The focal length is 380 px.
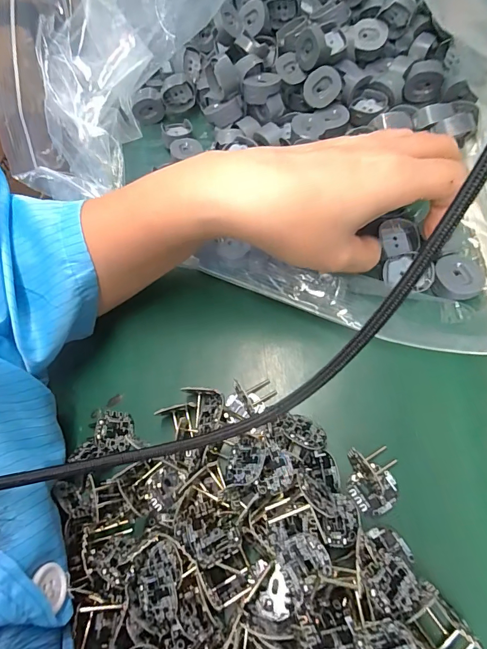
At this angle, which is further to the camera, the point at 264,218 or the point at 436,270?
the point at 436,270

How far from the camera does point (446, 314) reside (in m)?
0.23

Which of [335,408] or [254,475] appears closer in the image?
[254,475]

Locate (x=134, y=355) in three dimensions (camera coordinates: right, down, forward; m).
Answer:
(-0.076, 0.021, 0.264)

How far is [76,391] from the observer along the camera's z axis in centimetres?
24.9

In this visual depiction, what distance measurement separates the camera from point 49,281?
0.21m

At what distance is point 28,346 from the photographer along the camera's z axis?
0.21m

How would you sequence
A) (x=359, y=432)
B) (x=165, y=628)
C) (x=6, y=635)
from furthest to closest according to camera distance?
(x=359, y=432), (x=165, y=628), (x=6, y=635)

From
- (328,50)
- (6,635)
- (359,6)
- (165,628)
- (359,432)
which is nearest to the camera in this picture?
(6,635)

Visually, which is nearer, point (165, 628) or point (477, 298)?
point (165, 628)

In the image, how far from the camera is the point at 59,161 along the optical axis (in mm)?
267

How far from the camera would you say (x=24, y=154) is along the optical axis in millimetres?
273

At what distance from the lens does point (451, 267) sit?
0.23m

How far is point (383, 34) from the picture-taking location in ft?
0.96

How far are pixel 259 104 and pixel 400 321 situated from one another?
0.19m

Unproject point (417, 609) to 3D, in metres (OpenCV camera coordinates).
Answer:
(0.072, 0.119, 0.171)

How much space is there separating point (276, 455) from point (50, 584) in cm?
11.6

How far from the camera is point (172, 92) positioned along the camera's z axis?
312 mm

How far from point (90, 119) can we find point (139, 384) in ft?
0.56

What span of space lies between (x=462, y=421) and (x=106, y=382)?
21.6cm

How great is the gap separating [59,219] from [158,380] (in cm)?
12.0

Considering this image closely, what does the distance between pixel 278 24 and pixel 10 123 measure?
22.9 centimetres

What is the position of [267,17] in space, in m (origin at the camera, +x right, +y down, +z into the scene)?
(0.018, -0.242, 0.290)
